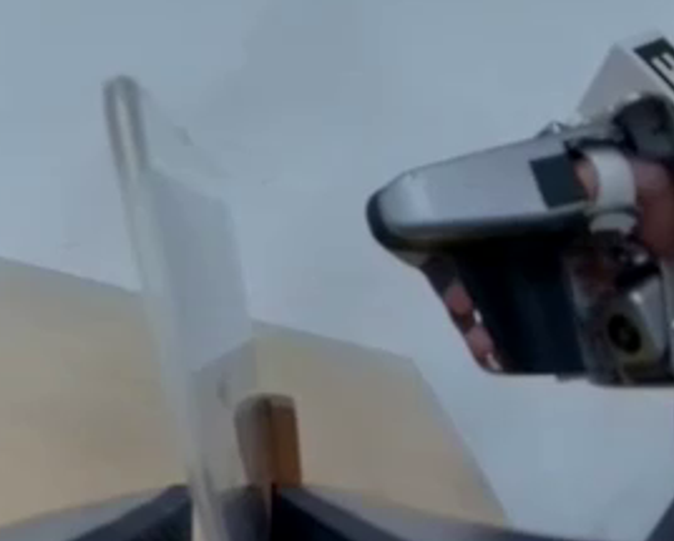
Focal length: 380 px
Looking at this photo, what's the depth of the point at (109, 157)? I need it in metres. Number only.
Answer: 0.658
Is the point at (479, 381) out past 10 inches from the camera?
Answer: yep
